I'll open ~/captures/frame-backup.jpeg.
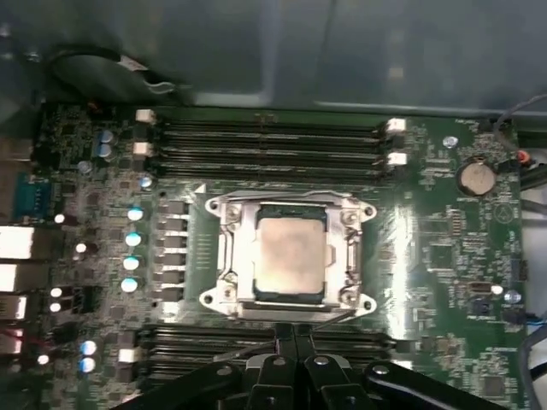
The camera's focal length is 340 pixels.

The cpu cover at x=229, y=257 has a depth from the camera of 0.199 m.
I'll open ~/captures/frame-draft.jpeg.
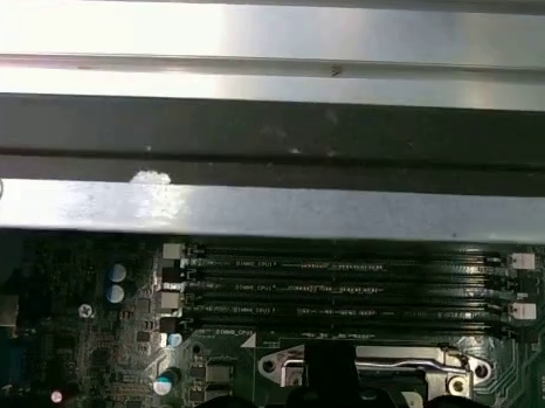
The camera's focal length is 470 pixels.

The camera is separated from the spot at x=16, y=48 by 0.248 m.
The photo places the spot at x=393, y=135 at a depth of 0.062 m.
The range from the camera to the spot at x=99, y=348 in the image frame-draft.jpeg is 0.211 m.
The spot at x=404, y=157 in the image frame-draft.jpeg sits 0.062 m from the camera.
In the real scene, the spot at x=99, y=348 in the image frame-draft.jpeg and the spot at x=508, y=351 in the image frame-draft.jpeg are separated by 0.181 m, point to point.
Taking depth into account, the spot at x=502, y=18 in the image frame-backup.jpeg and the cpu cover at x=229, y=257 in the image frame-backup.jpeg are 0.167 m apart.
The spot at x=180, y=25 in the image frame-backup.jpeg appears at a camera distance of 0.144 m.
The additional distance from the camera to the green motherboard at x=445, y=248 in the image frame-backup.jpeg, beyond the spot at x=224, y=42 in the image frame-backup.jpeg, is 0.050 m.
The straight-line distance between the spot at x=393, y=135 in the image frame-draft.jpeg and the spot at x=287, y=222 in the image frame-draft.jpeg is 0.019 m.
